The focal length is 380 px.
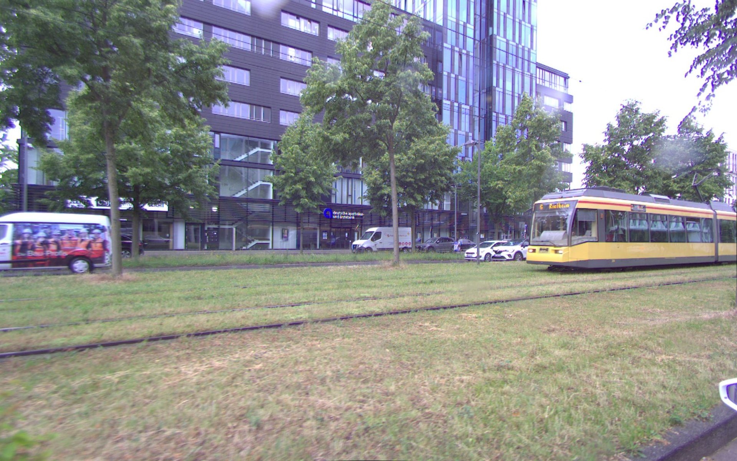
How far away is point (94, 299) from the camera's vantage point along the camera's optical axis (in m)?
7.43

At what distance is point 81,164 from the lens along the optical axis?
18.9 meters

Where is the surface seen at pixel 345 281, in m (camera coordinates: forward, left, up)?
(10.31, 0.70, -1.27)

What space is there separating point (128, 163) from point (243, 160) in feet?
54.0

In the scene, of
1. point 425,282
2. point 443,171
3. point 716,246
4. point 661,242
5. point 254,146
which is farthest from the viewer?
point 254,146

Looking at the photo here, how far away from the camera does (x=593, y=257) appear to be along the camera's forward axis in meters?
15.2

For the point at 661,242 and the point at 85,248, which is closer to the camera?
the point at 85,248

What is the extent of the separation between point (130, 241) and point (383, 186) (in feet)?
53.9

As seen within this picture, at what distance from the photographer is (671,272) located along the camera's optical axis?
1420 cm

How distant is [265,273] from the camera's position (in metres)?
12.7

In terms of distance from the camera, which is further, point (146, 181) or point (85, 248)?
point (146, 181)

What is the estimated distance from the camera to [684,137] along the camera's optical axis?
30.5 metres

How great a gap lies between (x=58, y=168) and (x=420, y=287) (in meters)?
18.5

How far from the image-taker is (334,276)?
11747 millimetres

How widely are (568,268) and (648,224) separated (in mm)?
4976

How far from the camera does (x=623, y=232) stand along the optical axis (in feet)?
52.4

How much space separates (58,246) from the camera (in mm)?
14346

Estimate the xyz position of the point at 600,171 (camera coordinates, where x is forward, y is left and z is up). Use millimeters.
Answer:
(26307, -15993, 4107)

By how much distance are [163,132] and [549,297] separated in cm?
2109

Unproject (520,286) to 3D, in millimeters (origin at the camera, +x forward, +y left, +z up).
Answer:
(9867, -3885, -1332)

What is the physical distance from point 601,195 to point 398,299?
12071 millimetres

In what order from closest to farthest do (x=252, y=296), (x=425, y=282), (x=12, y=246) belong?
(x=252, y=296) < (x=425, y=282) < (x=12, y=246)

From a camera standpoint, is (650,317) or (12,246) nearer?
(650,317)
